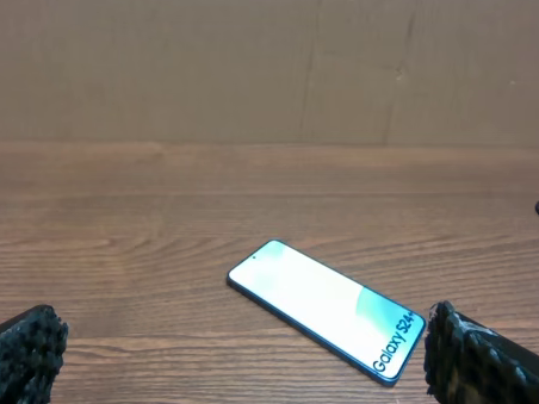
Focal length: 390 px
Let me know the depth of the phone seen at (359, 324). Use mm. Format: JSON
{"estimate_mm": 306}
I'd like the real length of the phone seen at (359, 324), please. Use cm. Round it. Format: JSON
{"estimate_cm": 16}
